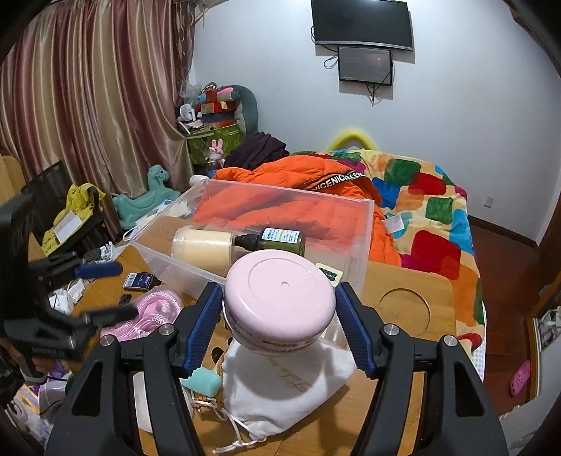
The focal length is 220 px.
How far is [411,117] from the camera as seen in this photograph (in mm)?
1210

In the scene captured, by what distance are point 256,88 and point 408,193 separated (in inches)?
64.38

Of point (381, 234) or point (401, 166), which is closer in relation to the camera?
point (381, 234)

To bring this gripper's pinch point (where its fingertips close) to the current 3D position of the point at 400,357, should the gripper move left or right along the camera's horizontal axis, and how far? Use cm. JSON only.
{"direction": "right", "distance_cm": 4.1}

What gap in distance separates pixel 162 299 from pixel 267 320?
0.161m

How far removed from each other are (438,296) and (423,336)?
64 millimetres

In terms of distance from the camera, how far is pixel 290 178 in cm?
40.4

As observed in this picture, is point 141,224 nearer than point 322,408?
No

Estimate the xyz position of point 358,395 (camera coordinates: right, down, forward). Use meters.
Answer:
(0.076, 0.148, 0.146)

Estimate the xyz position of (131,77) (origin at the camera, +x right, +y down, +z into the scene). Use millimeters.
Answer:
(-1209, -1303, 1145)

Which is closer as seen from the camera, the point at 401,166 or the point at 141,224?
the point at 401,166

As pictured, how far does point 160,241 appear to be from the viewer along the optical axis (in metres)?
0.263

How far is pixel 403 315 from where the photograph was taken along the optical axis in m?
0.203

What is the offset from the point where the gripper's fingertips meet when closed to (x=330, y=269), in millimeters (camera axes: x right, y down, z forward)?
(60, 4, 107)

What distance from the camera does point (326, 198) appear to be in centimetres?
25.8

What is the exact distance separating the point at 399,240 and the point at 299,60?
63.67 inches

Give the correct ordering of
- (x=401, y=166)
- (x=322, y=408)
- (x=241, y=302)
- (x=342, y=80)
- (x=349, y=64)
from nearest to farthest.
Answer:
(x=241, y=302) < (x=322, y=408) < (x=401, y=166) < (x=349, y=64) < (x=342, y=80)

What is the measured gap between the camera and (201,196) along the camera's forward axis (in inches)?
12.81

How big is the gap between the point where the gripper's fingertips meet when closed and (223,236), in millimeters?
129

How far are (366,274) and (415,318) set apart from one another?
0.086 m

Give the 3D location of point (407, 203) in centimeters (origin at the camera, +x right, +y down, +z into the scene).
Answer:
(44.6, -9.9, 63.7)

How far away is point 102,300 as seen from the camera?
240mm

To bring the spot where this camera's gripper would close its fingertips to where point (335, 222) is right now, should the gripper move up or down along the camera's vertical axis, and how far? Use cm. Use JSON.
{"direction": "up", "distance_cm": 5.0}

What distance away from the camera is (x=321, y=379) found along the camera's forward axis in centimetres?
12.6

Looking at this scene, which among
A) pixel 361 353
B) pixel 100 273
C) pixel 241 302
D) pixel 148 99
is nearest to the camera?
pixel 361 353

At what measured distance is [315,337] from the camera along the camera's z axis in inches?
3.79

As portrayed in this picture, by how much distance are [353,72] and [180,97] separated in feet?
5.264
